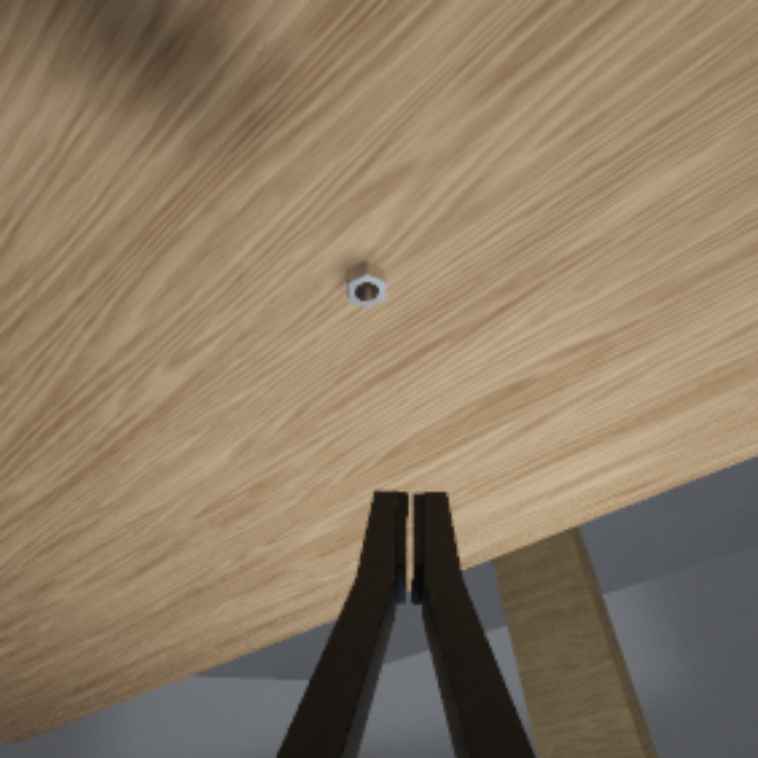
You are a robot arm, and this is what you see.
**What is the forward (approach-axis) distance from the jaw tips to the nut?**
94 mm

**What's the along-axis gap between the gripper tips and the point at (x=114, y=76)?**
68 mm

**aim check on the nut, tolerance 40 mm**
yes

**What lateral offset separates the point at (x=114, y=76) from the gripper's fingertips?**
left 69 mm

